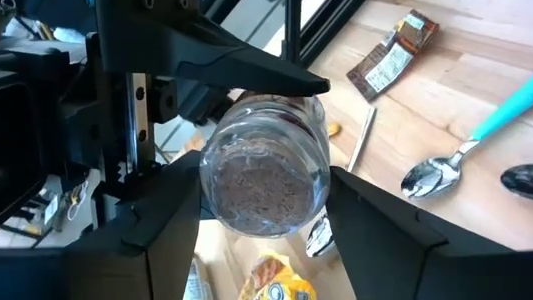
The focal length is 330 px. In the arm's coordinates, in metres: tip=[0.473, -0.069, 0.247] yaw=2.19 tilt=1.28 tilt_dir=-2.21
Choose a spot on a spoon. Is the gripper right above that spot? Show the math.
Spoon: pixel (527, 179)
Spot straight below the gripper: (265, 179)
Error right in the image ≈ 0.068 m
Error up in the image ≈ 0.084 m
Image right, in the arm's axes = (cos(yaw), sin(yaw)) = (cos(2.19), sin(2.19)) = (-0.580, 0.814)
Image up, in the arm's axes = (-sin(yaw), cos(yaw)) = (-0.814, -0.580)
Move = error right × image right + error up × image up = 0.068 × (-0.580, 0.814) + 0.084 × (-0.814, -0.580) = (-0.108, 0.007) m
Target = tip + move = (0.473, -0.069) + (-0.108, 0.007) = (0.365, -0.062) m
Distance to move = √((-0.108)² + 0.007²) = 0.108 m
Lined up (within 0.02 m)? 0.108 ≥ 0.02, so no
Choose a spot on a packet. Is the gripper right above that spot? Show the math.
Packet: pixel (380, 68)
Spot straight below the gripper: (265, 179)
Error right in the image ≈ 0.012 m
Error up in the image ≈ 0.305 m
Image right, in the arm's axes = (cos(yaw), sin(yaw)) = (cos(2.19), sin(2.19)) = (-0.580, 0.814)
Image up, in the arm's axes = (-sin(yaw), cos(yaw)) = (-0.814, -0.580)
Move = error right × image right + error up × image up = 0.012 × (-0.580, 0.814) + 0.305 × (-0.814, -0.580) = (-0.255, -0.167) m
Target = tip + move = (0.473, -0.069) + (-0.255, -0.167) = (0.218, -0.236) m
Distance to move = √((-0.255)² + (-0.167)²) = 0.305 m
Lined up (within 0.02 m)? 0.305 ≥ 0.02, so no
